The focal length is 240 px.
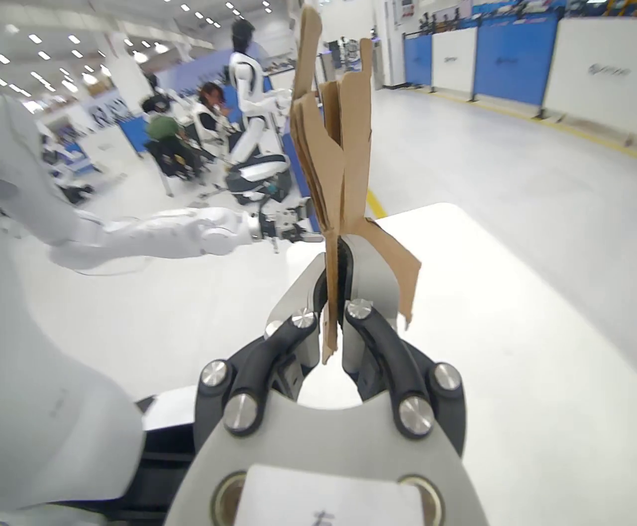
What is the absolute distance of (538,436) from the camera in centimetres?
33.6

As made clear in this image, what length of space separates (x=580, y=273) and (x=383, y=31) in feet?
20.956

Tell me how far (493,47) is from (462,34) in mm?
772

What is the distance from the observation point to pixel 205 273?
197.5cm

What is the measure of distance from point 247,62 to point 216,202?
5.747ft

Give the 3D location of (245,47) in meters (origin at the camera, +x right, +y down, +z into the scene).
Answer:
(-0.695, -1.779, 2.001)

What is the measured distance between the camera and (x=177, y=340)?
1.500 metres

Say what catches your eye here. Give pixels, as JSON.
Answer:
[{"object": "cardboard", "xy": [329, 160]}]

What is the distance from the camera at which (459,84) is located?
4365 millimetres

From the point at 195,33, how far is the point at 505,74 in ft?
21.498

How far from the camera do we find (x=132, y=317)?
1748 mm

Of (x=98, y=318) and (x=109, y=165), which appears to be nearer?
(x=98, y=318)

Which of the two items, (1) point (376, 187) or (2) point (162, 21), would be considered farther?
(2) point (162, 21)

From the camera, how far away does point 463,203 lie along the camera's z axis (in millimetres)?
2031

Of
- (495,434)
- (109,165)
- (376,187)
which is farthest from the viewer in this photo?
(109,165)

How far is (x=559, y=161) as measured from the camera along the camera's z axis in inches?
86.23

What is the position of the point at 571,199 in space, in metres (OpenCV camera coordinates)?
(1.900, -0.387, 1.757)

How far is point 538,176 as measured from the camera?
2087 mm
